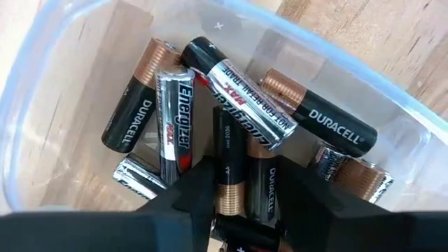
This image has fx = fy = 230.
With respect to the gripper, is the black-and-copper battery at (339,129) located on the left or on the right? Right
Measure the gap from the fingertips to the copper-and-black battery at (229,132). Roughly 2.9 centimetres
